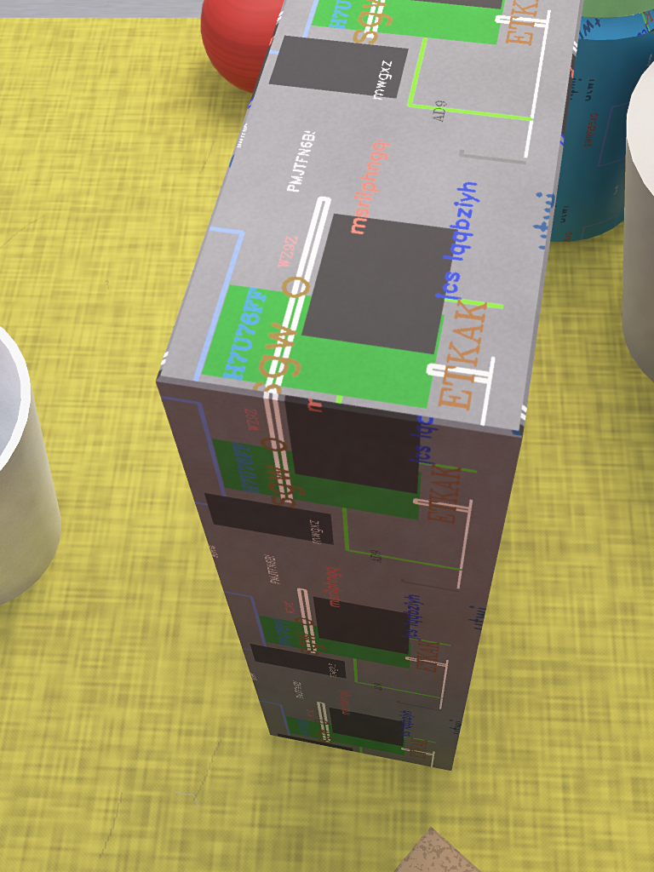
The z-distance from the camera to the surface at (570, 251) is 488 millimeters.
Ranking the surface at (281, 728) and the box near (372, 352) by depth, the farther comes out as the surface at (281, 728).
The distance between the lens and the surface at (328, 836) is 369 millimeters.
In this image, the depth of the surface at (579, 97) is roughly 413 millimeters.
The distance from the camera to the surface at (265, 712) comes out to 362 millimeters.
